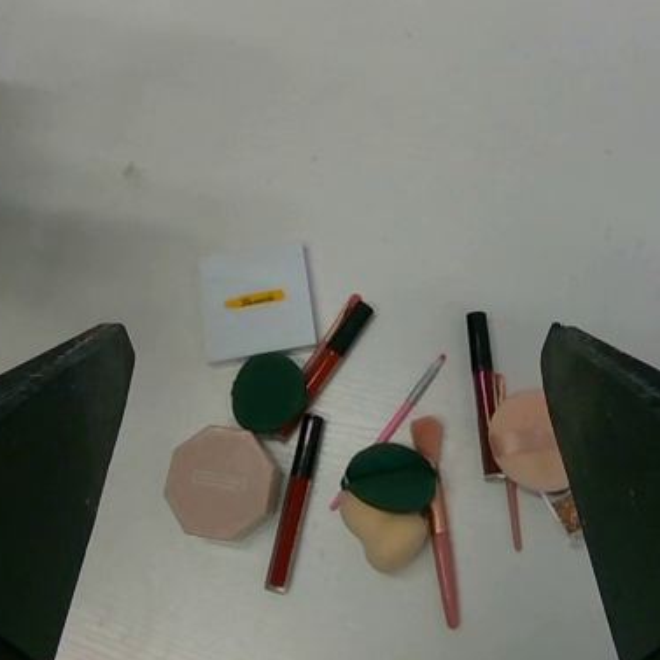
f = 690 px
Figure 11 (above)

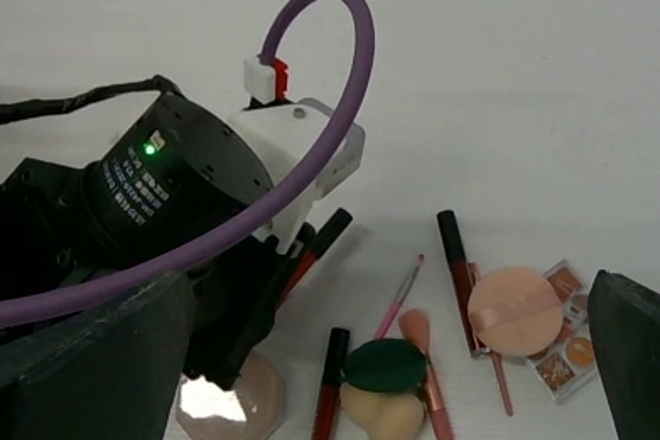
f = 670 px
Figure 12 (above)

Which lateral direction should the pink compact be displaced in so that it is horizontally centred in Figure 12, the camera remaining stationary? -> left
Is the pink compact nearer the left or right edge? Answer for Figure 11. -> left
